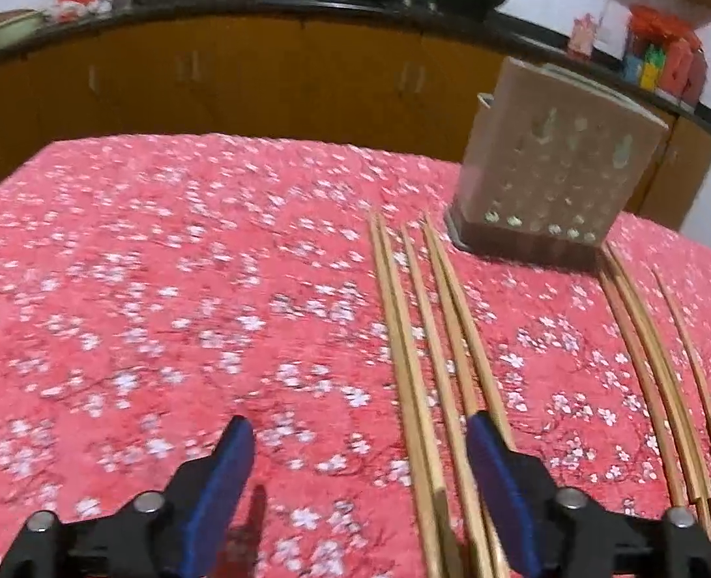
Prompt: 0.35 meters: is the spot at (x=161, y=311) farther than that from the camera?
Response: No.

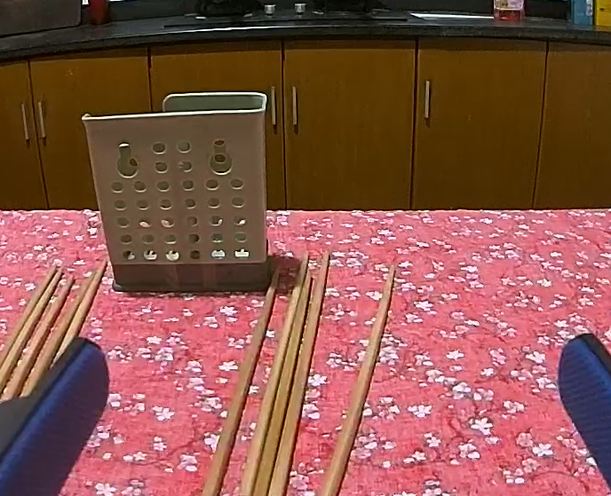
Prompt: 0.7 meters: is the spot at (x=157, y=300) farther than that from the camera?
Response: No.

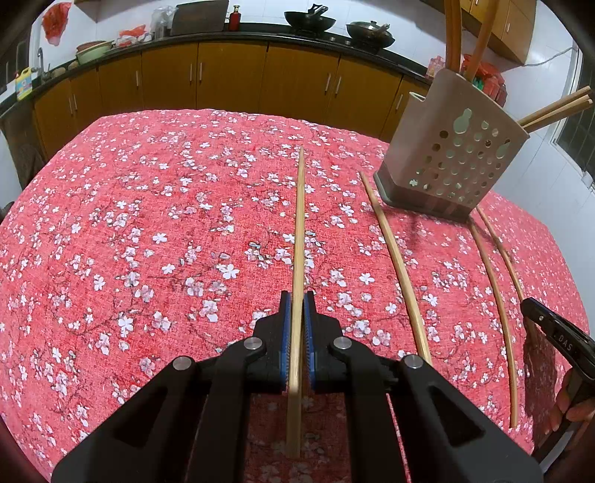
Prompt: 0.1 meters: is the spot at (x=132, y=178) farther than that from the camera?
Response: Yes.

